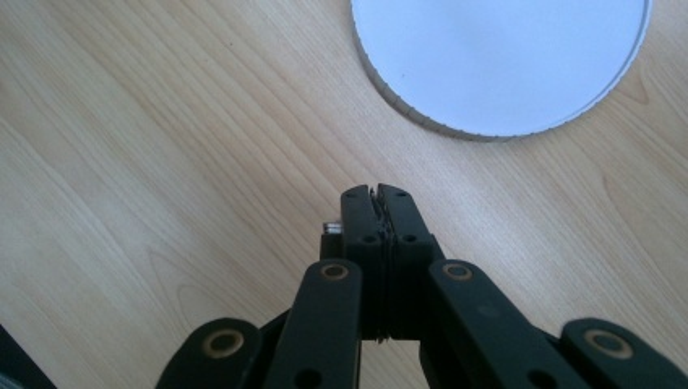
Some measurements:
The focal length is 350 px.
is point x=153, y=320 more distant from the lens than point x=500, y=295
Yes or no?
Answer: yes
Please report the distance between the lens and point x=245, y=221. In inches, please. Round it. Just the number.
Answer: 8
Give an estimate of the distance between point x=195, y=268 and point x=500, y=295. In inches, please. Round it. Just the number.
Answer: 8
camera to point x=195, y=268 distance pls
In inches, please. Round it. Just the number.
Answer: 8
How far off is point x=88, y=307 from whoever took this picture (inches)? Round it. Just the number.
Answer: 8
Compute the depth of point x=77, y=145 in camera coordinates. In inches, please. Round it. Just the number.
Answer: 9
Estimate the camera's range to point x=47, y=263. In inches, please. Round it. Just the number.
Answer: 9
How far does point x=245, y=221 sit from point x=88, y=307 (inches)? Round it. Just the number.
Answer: 4
